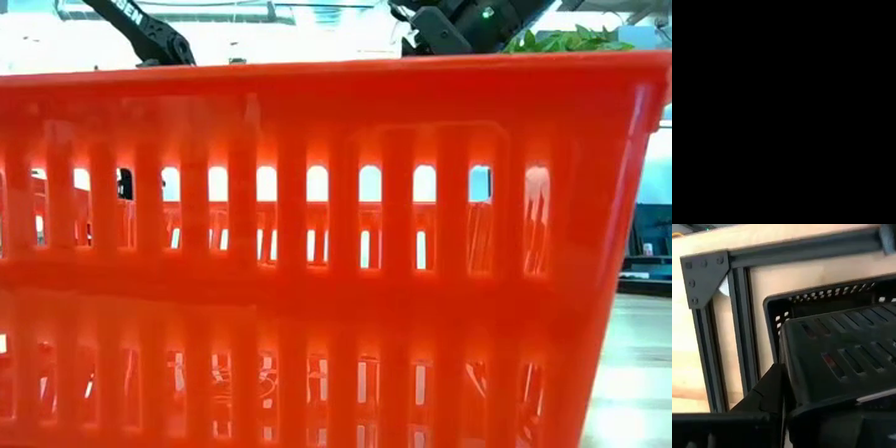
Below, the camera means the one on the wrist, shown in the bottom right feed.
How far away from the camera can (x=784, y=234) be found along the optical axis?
20.7cm

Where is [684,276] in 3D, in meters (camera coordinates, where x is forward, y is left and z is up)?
(0.226, 0.117, 0.070)

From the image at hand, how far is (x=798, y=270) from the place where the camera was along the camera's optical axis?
0.729ft

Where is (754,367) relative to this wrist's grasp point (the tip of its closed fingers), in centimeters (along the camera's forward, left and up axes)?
(13.5, 3.6, -1.8)

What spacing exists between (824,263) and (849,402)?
0.593 feet

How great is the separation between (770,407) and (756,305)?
0.624ft

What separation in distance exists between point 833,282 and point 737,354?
5.38 inches

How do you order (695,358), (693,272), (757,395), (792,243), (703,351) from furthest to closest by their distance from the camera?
(695,358)
(703,351)
(693,272)
(792,243)
(757,395)

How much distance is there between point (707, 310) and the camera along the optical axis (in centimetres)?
24.0

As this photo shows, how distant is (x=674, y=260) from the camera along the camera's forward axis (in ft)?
0.805

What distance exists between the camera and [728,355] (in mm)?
264

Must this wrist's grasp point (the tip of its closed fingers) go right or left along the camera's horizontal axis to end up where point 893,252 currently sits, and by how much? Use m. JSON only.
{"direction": "right", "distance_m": 0.096}

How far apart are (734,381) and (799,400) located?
22.1 centimetres

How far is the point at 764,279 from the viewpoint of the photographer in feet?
0.759

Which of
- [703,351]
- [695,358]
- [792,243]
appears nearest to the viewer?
[792,243]

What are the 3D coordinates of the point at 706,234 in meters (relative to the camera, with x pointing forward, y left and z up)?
(0.228, 0.092, 0.118)

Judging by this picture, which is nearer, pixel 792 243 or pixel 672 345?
pixel 792 243

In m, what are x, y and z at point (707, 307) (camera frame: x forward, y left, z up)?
(0.238, 0.094, 0.035)

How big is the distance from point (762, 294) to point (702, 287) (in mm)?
70

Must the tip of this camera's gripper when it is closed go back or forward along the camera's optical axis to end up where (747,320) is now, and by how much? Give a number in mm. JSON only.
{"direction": "forward", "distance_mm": 121}

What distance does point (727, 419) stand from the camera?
3.4 centimetres

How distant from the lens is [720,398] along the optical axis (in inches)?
10.57

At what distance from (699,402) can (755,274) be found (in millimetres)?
209

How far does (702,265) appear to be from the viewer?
219 millimetres

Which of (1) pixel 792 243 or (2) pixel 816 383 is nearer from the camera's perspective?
(2) pixel 816 383

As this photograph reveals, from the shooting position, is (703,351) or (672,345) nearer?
(703,351)

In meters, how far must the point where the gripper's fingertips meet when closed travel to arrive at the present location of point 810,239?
0.146
